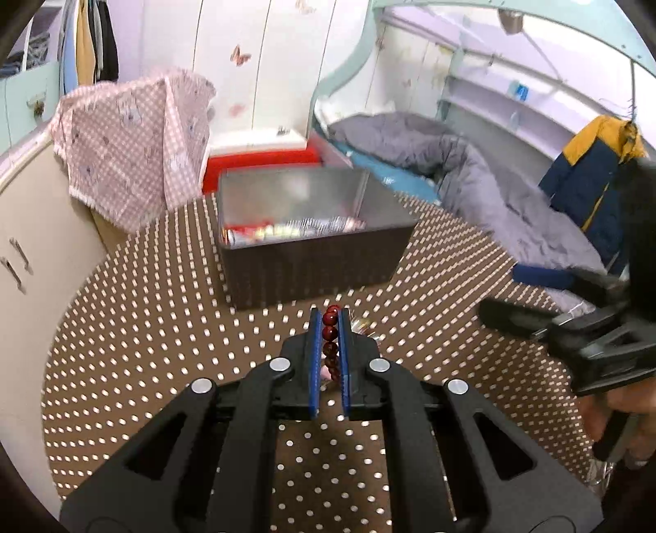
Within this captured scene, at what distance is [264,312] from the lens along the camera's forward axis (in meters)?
0.19

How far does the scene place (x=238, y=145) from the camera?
120.4 cm

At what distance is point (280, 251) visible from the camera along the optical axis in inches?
5.99

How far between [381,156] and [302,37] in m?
0.93

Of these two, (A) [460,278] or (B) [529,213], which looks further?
(B) [529,213]

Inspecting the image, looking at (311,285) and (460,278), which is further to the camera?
(460,278)

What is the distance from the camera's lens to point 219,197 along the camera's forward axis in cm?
16.8

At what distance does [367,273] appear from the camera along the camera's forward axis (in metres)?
0.20

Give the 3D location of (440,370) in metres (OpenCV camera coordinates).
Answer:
(0.085, 0.090, 0.166)

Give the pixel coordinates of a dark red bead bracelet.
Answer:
(330, 340)

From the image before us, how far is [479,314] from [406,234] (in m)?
0.09

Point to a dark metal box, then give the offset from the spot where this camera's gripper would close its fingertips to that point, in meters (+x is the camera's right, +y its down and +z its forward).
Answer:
(312,263), offset (-0.011, -0.029, 0.039)

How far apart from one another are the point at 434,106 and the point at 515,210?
4.463 feet

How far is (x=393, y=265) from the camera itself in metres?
0.21

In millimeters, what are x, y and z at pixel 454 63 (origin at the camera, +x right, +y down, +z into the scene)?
(1032, -1572, 1461)

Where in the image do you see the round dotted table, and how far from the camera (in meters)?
(164,327), 0.154 meters

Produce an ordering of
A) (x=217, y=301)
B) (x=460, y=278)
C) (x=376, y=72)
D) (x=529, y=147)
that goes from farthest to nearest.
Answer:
(x=376, y=72), (x=529, y=147), (x=460, y=278), (x=217, y=301)

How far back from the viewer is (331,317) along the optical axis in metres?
0.12

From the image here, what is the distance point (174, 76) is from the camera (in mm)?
597

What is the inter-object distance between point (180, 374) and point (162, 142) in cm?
81.4
